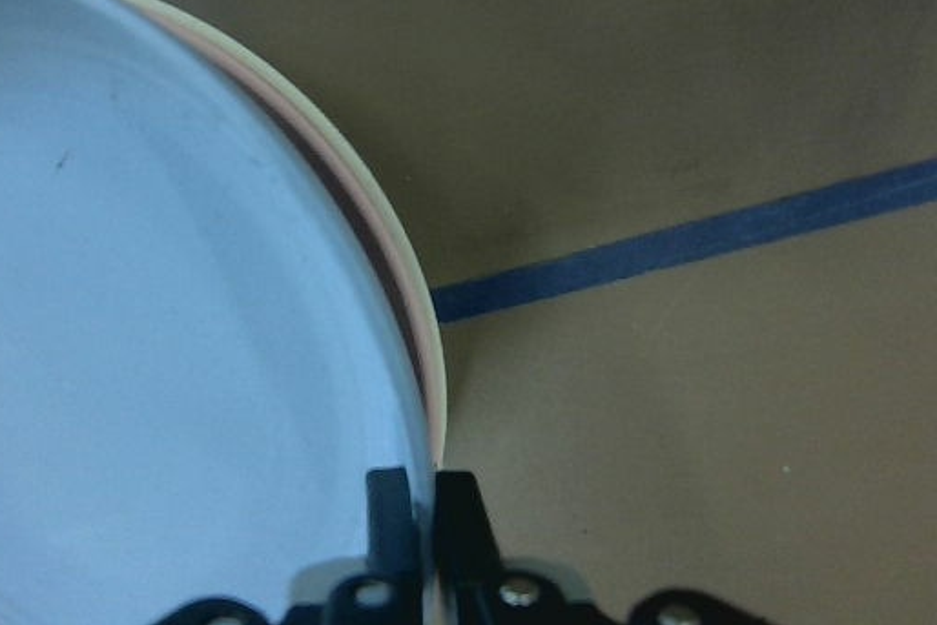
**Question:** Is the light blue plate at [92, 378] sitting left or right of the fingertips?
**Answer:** left

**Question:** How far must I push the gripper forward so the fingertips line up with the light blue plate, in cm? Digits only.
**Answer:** 3.4

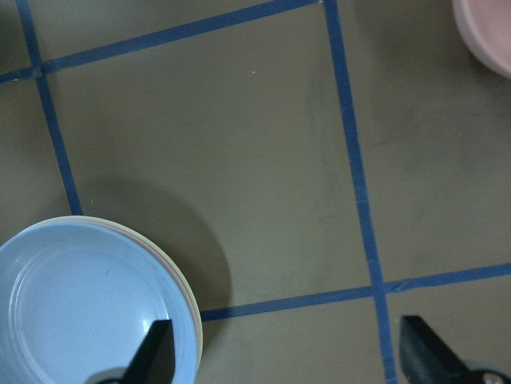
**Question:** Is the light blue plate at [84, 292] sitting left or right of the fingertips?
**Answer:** left

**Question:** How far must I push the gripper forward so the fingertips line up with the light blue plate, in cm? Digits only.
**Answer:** 16.8

